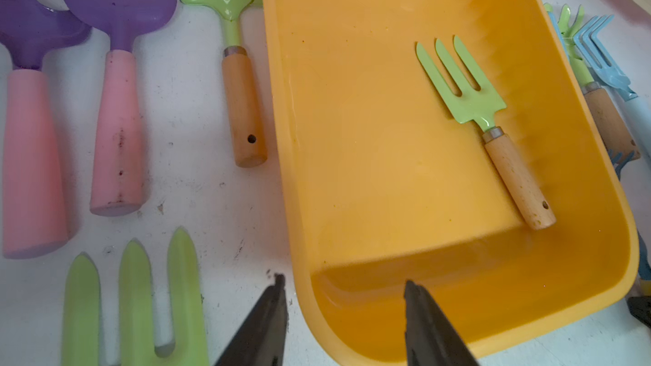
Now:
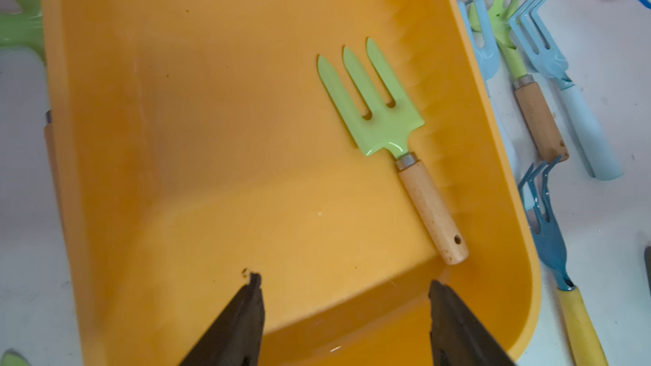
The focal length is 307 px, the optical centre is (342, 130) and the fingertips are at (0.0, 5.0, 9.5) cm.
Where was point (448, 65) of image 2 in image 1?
[533, 53]
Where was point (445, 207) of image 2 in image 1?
[531, 175]
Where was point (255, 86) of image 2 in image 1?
[367, 58]
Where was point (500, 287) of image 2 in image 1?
[589, 251]
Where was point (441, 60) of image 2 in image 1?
[525, 50]
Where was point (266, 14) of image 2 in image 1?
[377, 7]
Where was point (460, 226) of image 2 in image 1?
[545, 194]
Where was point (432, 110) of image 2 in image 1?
[514, 96]
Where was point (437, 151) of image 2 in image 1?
[519, 131]
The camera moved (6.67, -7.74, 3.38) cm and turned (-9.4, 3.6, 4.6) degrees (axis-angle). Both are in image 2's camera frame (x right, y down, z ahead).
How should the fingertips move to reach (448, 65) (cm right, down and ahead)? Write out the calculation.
In image 1: (533, 53)
Lens distortion: small
With the camera's turn undone = (533, 53) rotated by (9.4, -3.6, -4.6) degrees = (509, -14)
Shift in y = -14 - 65 = -79 px
Pixels from centre = -14 - 130 = -144 px
Depth = (focal length * move down - pixels from centre * move ahead) / shift = (307 * (-7.74) - (-144) * 3.38) / (-79) = (-2376.18 - (-486.72)) / (-79) = -1889.46 / (-79) = 23.9 cm
Right of the camera ≈ 8.3 cm
Down from the camera ≈ -4.7 cm
From the fingertips = (right, down, depth) - fingertips = (8.3, -4.7, 23.9) - (0.0, 5.0, 9.5) = (8.3, -9.7, 14.4) cm
Would the fingertips close on that exact spot? no
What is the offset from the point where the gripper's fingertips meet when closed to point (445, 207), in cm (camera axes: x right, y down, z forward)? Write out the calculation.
In image 1: (531, 175)
Lens distortion: small
With the camera's turn undone = (531, 175) rotated by (9.4, -3.6, -4.6) degrees = (505, 110)
Shift in y = 110 - 207 = -97 px
Pixels from centre = 110 - 130 = -20 px
Depth = (focal length * move down - pixels from centre * move ahead) / shift = (307 * (-7.74) - (-20) * 3.38) / (-97) = (-2376.18 - (-67.6)) / (-97) = -2308.58 / (-97) = 23.8 cm
Right of the camera ≈ 7.9 cm
Down from the camera ≈ 5.6 cm
From the fingertips = (right, down, depth) - fingertips = (7.9, 5.6, 23.8) - (0.0, 5.0, 9.5) = (7.9, 0.6, 14.3) cm
Would the fingertips close on that exact spot? no
